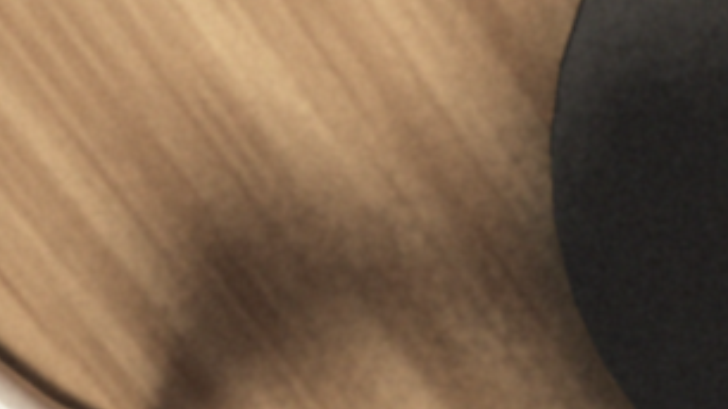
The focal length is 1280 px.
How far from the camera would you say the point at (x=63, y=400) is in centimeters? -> about 15.9 centimeters
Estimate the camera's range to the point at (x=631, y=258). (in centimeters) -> about 14.2 centimeters
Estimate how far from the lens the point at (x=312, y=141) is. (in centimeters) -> about 14.5 centimeters
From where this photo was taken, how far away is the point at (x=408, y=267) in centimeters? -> about 14.9 centimeters
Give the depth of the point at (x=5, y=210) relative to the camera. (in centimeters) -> about 15.1 centimeters
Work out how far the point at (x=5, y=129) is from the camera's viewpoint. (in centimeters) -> about 14.7 centimeters
